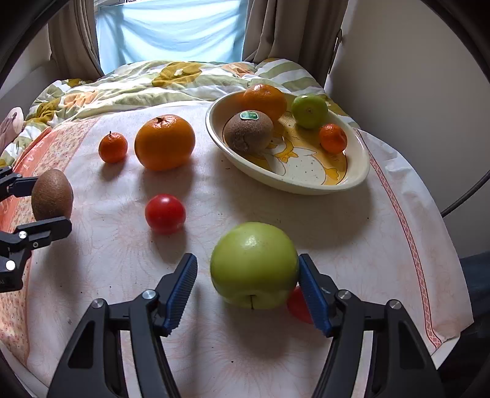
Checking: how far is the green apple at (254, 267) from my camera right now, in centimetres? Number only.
8.8

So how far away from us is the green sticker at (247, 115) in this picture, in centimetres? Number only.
16.9

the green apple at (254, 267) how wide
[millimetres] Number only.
48

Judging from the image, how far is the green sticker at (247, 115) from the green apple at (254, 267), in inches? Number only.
5.7

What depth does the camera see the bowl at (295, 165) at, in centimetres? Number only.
19.5

